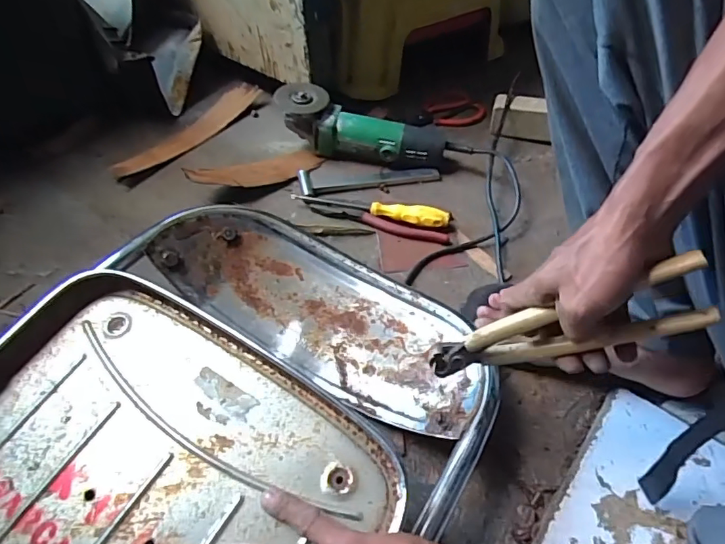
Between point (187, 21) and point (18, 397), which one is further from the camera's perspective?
point (187, 21)

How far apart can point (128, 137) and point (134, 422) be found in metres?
0.541

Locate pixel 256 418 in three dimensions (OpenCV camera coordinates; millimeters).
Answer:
(-90, 124, 424)

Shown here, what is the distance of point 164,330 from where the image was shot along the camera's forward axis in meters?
0.471

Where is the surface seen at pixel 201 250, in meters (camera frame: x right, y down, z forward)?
(-0.187, -0.025, 0.584)

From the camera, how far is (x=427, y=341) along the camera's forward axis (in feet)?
1.796

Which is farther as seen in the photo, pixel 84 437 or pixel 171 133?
pixel 171 133

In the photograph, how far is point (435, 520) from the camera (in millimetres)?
395

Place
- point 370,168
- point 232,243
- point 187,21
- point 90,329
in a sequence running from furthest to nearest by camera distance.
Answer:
point 187,21 → point 370,168 → point 232,243 → point 90,329

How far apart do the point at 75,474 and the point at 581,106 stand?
0.504 meters

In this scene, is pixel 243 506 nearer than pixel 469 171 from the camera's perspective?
Yes

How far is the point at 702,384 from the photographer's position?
513mm

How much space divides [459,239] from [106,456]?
1.580ft

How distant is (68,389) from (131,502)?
119 mm

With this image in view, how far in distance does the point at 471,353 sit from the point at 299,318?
0.228 m

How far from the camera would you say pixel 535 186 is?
770 millimetres

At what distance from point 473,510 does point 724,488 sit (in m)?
0.237

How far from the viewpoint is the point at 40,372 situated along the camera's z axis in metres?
0.446

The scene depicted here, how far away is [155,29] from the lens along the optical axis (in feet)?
2.861

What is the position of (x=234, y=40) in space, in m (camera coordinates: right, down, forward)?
(-0.214, -0.388, 0.839)

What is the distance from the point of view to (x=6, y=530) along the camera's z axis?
1.259 feet

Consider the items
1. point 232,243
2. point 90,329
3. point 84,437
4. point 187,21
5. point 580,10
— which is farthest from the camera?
point 187,21

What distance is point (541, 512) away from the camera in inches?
18.97
